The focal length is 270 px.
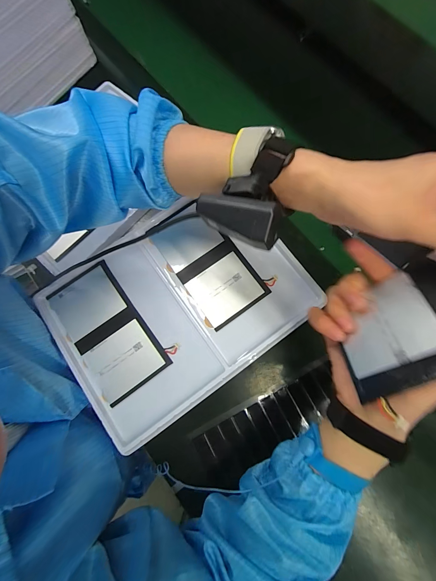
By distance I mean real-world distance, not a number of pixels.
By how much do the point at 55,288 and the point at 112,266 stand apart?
0.083 m

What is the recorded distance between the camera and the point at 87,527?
0.787 ft

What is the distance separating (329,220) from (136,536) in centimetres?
33.9

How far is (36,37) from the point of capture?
17.23 inches

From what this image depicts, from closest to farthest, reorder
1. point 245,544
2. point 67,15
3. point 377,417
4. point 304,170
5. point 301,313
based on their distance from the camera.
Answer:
point 304,170 < point 377,417 < point 245,544 < point 301,313 < point 67,15

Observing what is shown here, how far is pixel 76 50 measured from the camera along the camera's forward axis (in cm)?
49.1

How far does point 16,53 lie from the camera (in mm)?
432

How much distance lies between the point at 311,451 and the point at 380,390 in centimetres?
9.5

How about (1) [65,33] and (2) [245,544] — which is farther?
(1) [65,33]

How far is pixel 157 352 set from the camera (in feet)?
1.146

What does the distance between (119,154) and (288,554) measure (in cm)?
39.9

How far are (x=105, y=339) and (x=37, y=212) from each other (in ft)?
0.576

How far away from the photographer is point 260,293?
1.183 ft

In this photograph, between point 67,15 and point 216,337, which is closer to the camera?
point 216,337

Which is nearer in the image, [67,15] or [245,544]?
[245,544]

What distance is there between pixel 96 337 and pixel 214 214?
24.4cm

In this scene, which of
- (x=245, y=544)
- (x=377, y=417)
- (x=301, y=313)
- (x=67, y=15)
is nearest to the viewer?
(x=377, y=417)

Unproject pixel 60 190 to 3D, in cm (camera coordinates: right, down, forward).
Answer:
(-14.2, -9.1, 24.3)

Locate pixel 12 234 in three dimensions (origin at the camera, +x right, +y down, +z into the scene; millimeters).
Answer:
(-194, -53, 254)

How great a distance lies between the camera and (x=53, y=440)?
25.4 cm

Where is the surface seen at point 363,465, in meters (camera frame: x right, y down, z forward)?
(0.128, 0.155, 0.237)

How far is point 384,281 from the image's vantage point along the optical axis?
24.4 cm

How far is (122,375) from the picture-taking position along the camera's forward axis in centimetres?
34.4
